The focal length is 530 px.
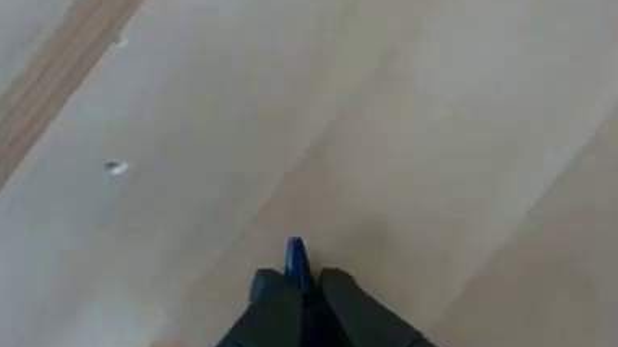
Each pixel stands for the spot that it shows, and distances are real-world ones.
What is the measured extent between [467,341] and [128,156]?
6.8cm

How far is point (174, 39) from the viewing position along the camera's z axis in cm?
8.3

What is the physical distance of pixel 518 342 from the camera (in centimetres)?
9.6

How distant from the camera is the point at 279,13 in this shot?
3.35 inches

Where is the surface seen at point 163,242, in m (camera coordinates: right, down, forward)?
(-0.025, 0.012, 0.086)

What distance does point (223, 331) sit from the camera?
89 mm

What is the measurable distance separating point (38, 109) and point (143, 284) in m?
0.03

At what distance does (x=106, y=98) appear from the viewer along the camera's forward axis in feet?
0.27

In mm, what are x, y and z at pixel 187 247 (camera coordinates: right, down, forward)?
(-21, 13, 87)

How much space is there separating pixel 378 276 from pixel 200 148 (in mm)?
38

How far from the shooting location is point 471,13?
0.292ft

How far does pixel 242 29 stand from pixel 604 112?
0.204ft

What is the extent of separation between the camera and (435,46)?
89mm

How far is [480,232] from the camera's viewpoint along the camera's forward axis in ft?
0.31

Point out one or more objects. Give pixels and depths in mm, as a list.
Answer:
- purple crayon (299, 257): 89 mm
